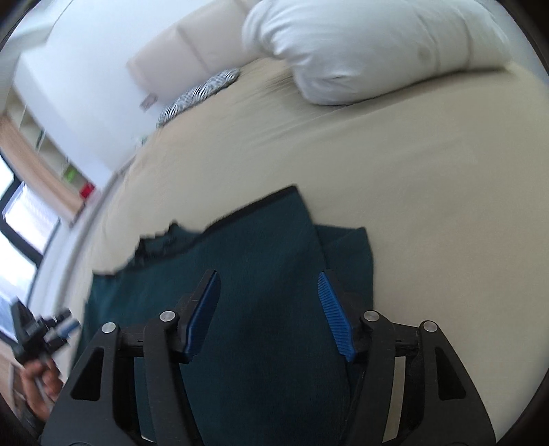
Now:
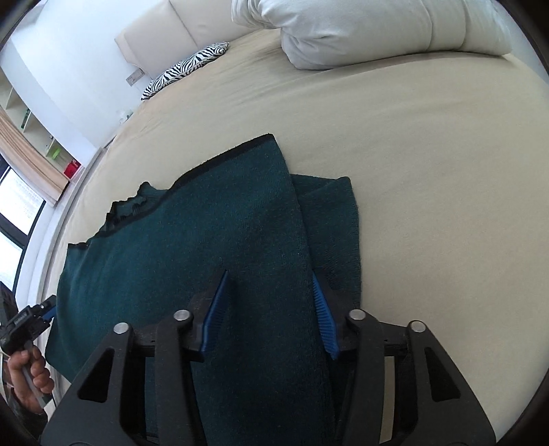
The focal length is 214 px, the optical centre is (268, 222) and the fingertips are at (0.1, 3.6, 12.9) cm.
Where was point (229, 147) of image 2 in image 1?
[256, 197]
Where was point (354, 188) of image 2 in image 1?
[369, 237]
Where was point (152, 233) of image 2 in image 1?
[185, 272]
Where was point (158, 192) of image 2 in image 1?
[188, 234]
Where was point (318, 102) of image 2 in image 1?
[336, 150]
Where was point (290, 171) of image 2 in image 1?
[313, 222]
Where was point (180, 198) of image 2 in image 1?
[211, 242]
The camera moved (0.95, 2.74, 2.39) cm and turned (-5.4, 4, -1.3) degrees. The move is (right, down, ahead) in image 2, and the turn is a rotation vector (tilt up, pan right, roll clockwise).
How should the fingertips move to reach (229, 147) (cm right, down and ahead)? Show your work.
Same point in image 1: (256, 197)
Lens distortion: too large to triangulate
Estimated depth ~ 23.5 cm
Right of the camera ~ -4.6 cm
Down from the camera ~ -8.8 cm
Offset = (right, down, depth) - fingertips = (-4.6, -8.8, 23.5) - (0.1, 3.6, 12.9) = (-4.7, -12.4, 10.6) cm
Between the fingers? no
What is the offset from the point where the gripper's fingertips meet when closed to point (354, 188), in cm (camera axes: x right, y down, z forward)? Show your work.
Same point in image 1: (369, 237)
Lens distortion: too large to triangulate
Estimated depth ~ 14.5 cm
Right of the camera ~ 6.3 cm
Down from the camera ~ -2.5 cm
Offset = (right, down, depth) - fingertips = (6.3, -2.5, 14.5) - (0.1, 3.6, 12.9) = (6.2, -6.1, 1.6) cm
Between the fingers? no
